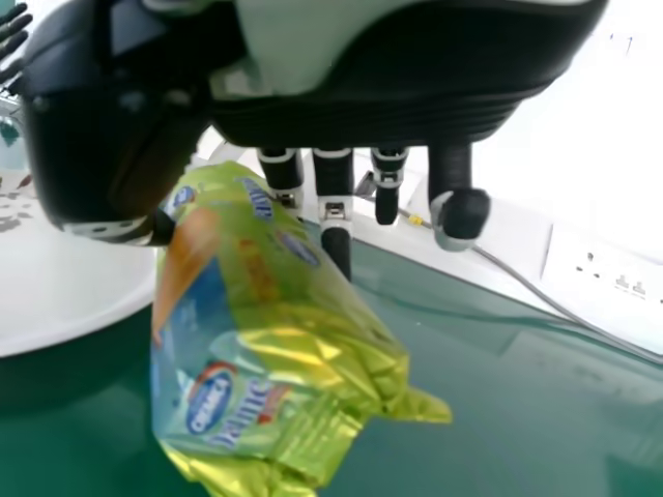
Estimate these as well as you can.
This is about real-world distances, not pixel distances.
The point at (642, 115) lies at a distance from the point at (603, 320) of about 25 centimetres.
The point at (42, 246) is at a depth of 19 centimetres.
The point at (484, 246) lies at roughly 41 centimetres from the camera.
